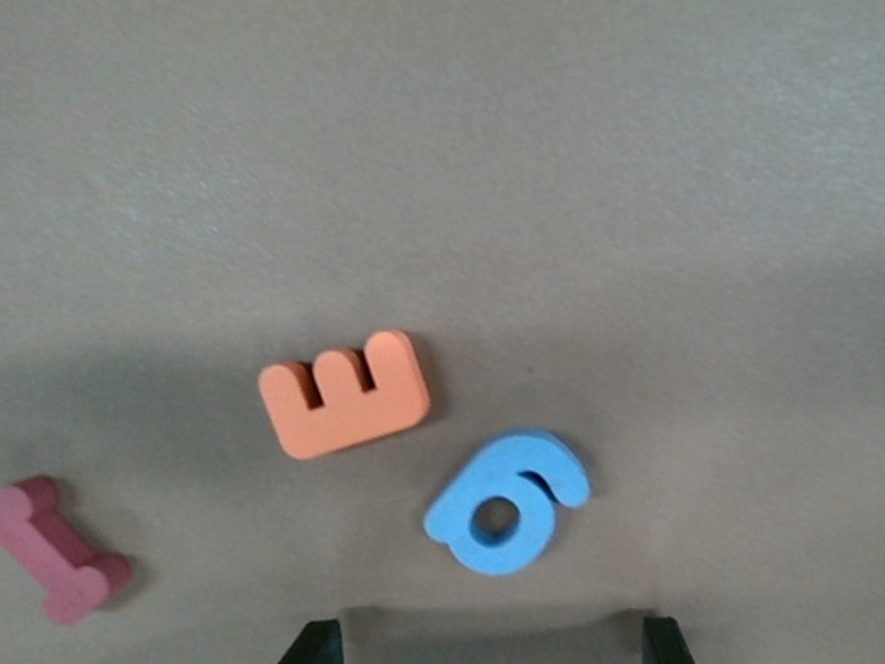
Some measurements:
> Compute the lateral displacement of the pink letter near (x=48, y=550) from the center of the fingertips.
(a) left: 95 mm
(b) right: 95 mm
a
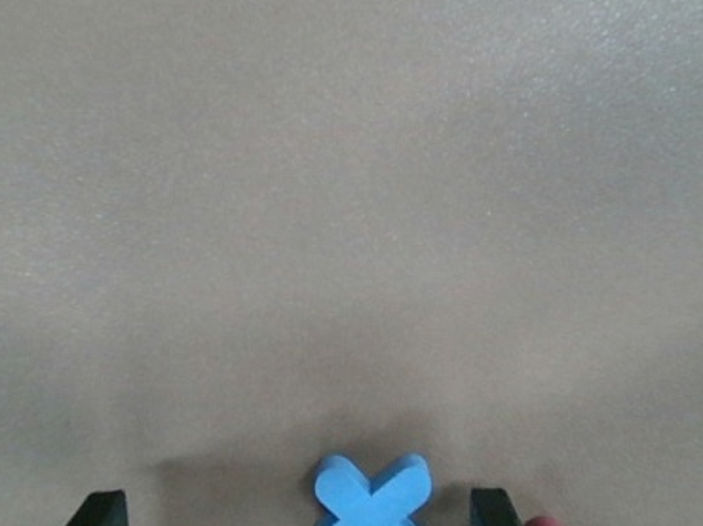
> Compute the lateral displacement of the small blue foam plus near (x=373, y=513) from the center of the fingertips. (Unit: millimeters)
right: 16 mm
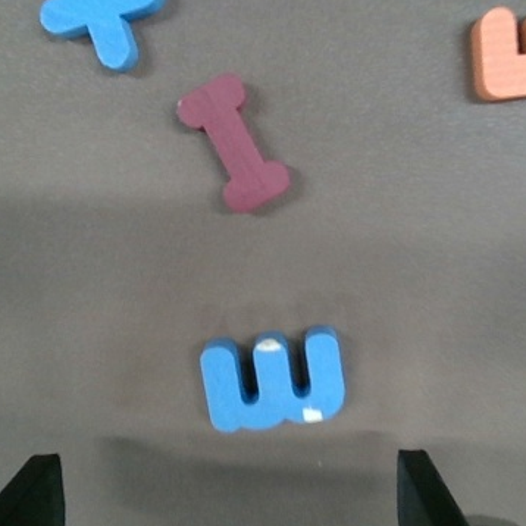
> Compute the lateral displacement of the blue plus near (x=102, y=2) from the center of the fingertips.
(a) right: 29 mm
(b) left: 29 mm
b
